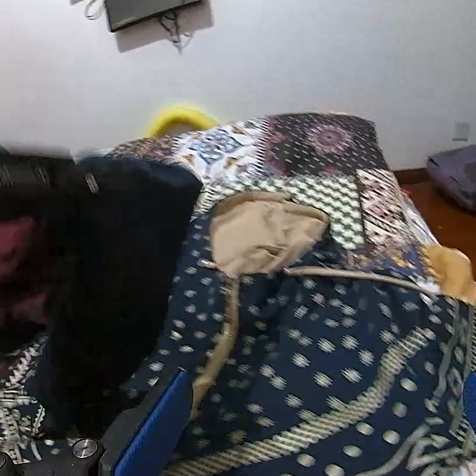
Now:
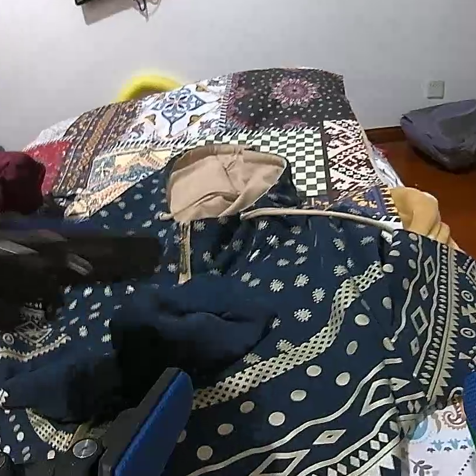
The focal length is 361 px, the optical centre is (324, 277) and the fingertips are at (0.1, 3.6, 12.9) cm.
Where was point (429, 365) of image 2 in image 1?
[464, 423]
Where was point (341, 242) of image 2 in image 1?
[386, 307]
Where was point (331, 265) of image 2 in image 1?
[377, 329]
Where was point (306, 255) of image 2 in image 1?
[353, 317]
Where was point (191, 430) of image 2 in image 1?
out of view
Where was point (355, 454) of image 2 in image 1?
out of view
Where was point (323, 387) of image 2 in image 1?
[374, 443]
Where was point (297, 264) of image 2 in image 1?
[345, 326]
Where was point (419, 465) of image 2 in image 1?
out of view
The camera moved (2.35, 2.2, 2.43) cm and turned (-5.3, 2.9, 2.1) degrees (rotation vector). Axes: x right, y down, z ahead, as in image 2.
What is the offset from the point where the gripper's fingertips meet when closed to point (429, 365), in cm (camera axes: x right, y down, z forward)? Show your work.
Match in image 1: (464, 423)
Lens distortion: too large to triangulate
Depth ≈ 21.0 cm
Right of the camera ≈ 6.4 cm
Down from the camera ≈ 5.4 cm
Offset = (right, down, depth) - fingertips = (6.4, 5.4, 21.0) - (0.1, 3.6, 12.9) = (6.3, 1.8, 8.1) cm
If I closed now, would that point be between the fingertips? no
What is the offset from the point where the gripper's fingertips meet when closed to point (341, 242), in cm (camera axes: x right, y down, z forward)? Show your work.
Match in image 1: (386, 307)
Lens distortion: small
Corrected for the turn = (386, 307) rotated by (5.3, -2.9, -2.1) degrees = (368, 272)
Parallax in y = 272 - 242 = 30 px
Pixels from centre = 272 - 277 = -5 px
Depth = (focal length × move down - pixels from centre × move ahead) / parallax = (361 × 2.2 - (-5) × 2.43) / 30 = (794.2 - (-12.15)) / 30 = 806.35 / 30 = 26.9 cm
Right of the camera = (x - centre x) × depth / focal length = (341 - 324) × 26.9 / 361 = 1.3 cm
Down from the camera = (y - centre y) × depth / focal length = (242 - 277) × 26.9 / 361 = -2.6 cm
Offset = (right, down, depth) - fingertips = (1.3, -2.6, 26.9) - (0.1, 3.6, 12.9) = (1.2, -6.2, 14.0) cm
If I closed now, would that point be between the fingertips? no
